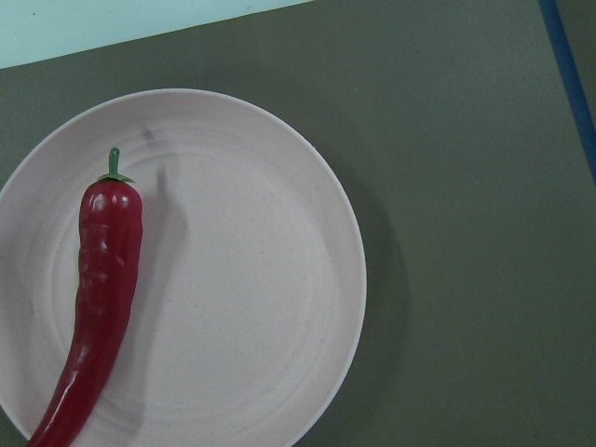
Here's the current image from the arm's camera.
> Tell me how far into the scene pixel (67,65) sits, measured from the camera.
297mm
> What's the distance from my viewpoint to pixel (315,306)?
256mm
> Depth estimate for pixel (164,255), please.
268mm
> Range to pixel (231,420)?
247mm
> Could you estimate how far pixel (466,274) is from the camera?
261mm
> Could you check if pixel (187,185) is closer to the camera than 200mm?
no
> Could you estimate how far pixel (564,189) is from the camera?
265mm
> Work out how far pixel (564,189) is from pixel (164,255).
250mm
